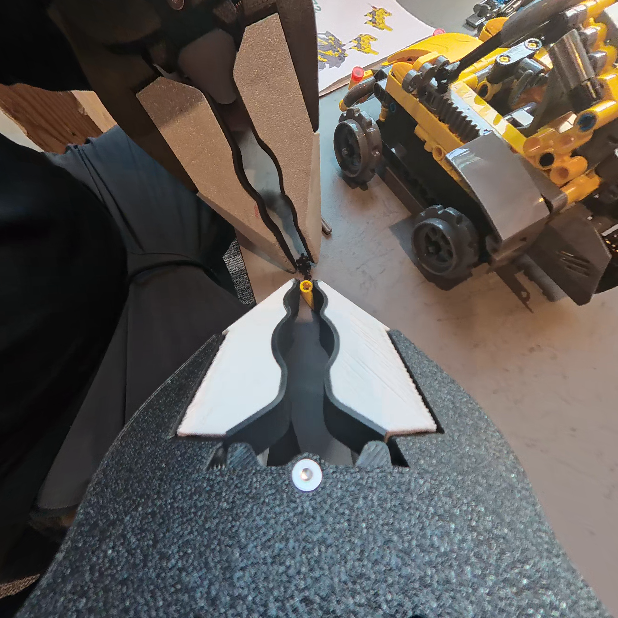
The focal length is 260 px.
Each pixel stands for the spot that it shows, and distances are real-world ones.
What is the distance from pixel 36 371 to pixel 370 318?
0.804 feet

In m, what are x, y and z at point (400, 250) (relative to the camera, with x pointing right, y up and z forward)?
(0.057, 0.036, 0.161)

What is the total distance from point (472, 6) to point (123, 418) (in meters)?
0.466

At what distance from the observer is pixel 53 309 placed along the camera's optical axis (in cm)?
19.6

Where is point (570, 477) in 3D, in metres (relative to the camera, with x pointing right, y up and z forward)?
(0.123, -0.079, 0.122)

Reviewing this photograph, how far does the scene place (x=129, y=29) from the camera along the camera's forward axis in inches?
3.69

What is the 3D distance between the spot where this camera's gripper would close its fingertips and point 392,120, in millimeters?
111

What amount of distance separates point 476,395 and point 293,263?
12.1cm

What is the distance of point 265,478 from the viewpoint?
5.1 cm

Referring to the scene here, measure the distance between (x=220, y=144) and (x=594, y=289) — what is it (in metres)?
0.176

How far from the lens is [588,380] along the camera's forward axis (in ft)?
0.440

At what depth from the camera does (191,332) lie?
250mm

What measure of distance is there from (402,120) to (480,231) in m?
0.079

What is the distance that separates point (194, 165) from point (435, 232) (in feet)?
0.402

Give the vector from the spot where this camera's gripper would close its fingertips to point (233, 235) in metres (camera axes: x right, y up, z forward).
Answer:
(-0.127, 0.110, 0.285)

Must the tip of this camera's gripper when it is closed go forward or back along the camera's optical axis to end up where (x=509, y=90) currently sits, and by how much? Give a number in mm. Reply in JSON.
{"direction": "back", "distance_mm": 27}

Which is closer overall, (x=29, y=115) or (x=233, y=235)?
(x=233, y=235)

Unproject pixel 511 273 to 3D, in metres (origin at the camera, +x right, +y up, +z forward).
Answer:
(0.120, 0.021, 0.153)

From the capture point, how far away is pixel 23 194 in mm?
191

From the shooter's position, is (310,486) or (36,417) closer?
(310,486)

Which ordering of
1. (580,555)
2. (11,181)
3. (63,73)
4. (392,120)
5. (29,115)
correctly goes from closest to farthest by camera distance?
(580,555) → (392,120) → (11,181) → (63,73) → (29,115)

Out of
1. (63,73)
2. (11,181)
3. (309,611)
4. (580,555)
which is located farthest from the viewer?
(63,73)

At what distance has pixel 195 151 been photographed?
4.56 inches

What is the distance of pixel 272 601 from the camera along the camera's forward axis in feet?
0.123

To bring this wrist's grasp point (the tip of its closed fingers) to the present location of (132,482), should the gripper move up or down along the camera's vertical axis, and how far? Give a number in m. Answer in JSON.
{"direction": "down", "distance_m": 0.050}

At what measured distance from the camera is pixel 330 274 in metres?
0.159

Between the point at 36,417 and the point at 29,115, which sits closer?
the point at 36,417
